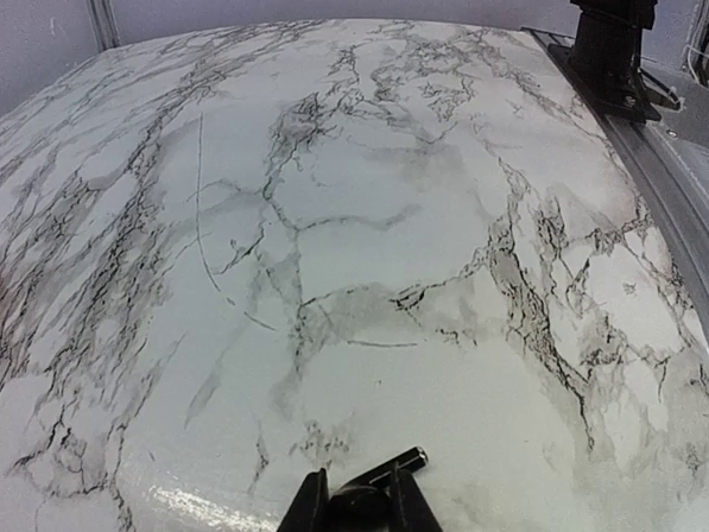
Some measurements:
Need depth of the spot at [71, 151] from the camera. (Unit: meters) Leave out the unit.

0.255

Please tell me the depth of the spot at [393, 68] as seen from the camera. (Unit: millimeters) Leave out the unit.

318

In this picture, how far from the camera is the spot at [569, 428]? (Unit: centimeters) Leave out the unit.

10.3

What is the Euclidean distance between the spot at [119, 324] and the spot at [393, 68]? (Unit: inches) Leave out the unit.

11.5

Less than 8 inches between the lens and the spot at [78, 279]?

yes

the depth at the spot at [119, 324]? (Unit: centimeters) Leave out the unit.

13.7

